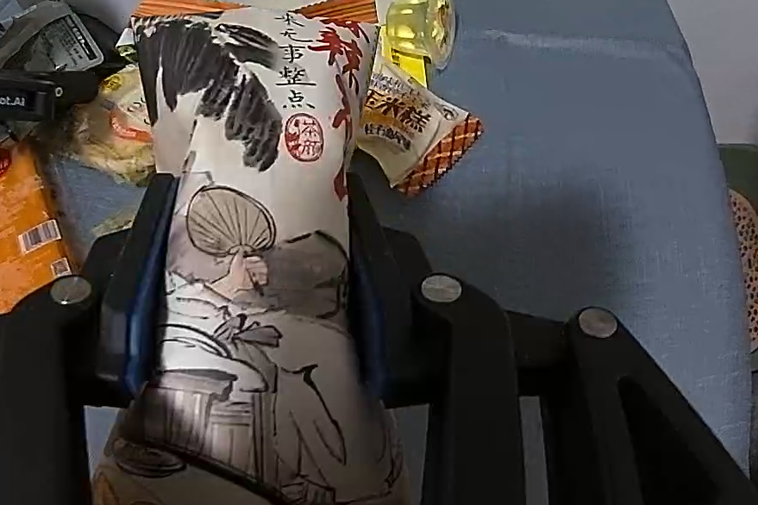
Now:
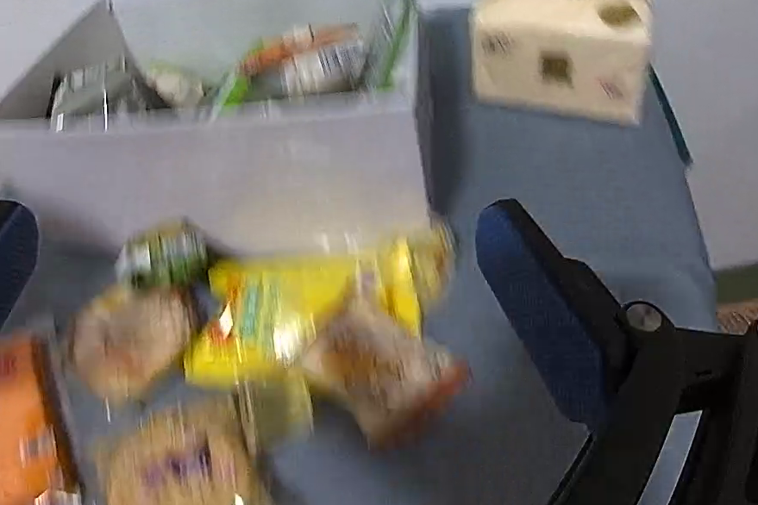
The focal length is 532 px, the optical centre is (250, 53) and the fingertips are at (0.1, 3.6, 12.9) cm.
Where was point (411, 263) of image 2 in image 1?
[414, 25]
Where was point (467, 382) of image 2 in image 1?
[479, 134]
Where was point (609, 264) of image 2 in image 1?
[600, 43]
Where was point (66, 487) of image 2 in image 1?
[72, 274]
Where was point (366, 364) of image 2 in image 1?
[385, 110]
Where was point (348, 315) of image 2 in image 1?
[362, 62]
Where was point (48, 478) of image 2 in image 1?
[53, 268]
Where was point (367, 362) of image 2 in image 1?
[386, 108]
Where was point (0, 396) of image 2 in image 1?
out of view
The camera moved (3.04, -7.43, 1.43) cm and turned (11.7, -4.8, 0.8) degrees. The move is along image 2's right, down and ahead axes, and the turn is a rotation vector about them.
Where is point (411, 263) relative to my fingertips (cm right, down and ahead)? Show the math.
Match in image 1: (414, 25)
Lens distortion: too large to triangulate
Estimated depth ~ 27.2 cm
Right of the camera ~ 9.0 cm
Down from the camera ~ 11.7 cm
From the fingertips = (right, down, depth) - fingertips = (9.0, 11.7, 27.2) - (0.1, 3.6, 12.9) = (8.9, 8.1, 14.3) cm
Between the fingers? no
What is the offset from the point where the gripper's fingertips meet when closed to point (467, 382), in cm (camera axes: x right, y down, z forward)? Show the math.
Match in image 1: (479, 134)
Lens distortion: too large to triangulate
Estimated depth ~ 21.1 cm
Right of the camera ~ 10.8 cm
Down from the camera ~ 16.3 cm
From the fingertips = (right, down, depth) - fingertips = (10.8, 16.3, 21.1) - (0.1, 3.6, 12.9) = (10.7, 12.7, 8.2) cm
Between the fingers? no
